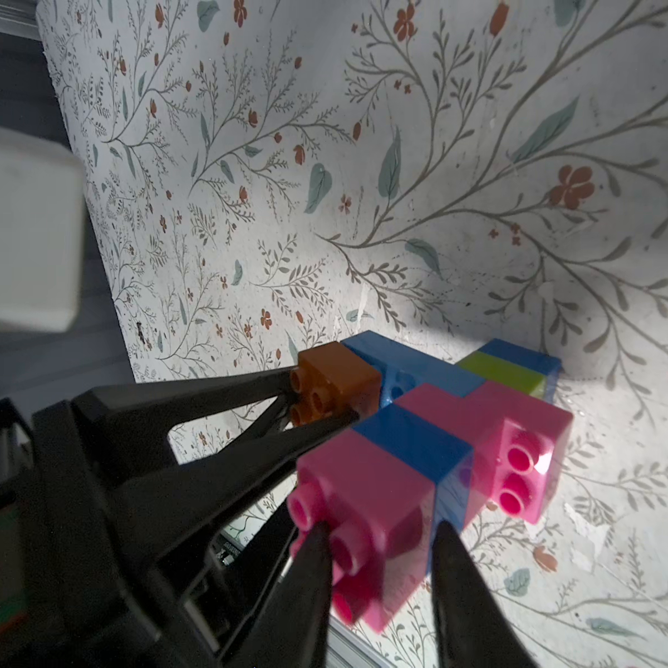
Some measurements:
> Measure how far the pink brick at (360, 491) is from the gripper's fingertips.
About 1.7cm
